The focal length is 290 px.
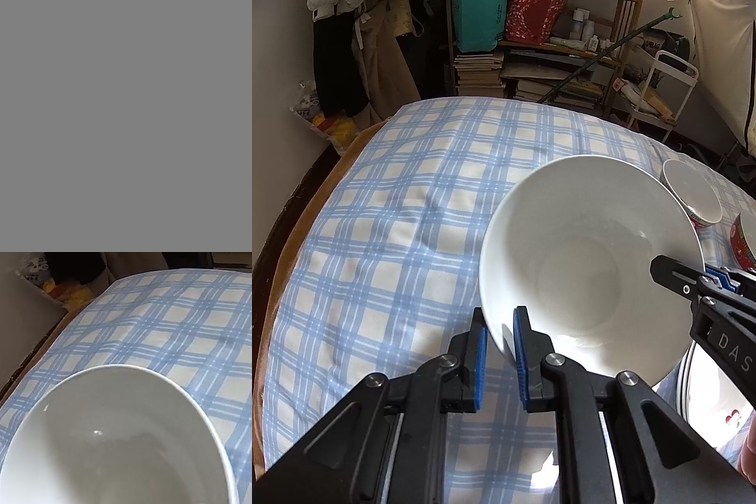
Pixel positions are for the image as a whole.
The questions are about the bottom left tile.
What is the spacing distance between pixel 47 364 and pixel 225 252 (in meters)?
0.770

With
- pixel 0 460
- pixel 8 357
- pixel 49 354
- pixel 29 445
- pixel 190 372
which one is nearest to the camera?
pixel 29 445

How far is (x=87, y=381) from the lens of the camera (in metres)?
0.154

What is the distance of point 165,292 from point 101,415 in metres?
0.299

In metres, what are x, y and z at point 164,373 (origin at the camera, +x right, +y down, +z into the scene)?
(0.039, -0.005, 0.295)

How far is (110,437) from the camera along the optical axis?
0.538 feet

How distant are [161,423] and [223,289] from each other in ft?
0.953

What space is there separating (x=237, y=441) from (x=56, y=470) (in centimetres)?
14.0

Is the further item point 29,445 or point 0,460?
point 0,460

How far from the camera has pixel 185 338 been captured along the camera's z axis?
0.327 meters

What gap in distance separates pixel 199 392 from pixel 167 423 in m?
0.132

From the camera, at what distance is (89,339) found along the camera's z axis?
411 millimetres

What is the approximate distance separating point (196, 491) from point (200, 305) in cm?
28.3

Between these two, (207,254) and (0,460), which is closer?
(0,460)

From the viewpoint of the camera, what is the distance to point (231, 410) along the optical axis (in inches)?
9.23

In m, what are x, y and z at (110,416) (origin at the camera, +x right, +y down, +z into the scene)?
(-0.009, 0.021, 0.158)

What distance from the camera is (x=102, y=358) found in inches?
13.84

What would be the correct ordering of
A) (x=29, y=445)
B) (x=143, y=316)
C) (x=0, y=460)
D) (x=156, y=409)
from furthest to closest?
(x=143, y=316)
(x=0, y=460)
(x=29, y=445)
(x=156, y=409)

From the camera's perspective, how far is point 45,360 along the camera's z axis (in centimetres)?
44.4

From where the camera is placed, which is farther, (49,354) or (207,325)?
(49,354)

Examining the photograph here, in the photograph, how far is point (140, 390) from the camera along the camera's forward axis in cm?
14.2

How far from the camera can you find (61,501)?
0.163 meters

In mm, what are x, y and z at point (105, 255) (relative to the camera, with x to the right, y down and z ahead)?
(-102, -440, 986)
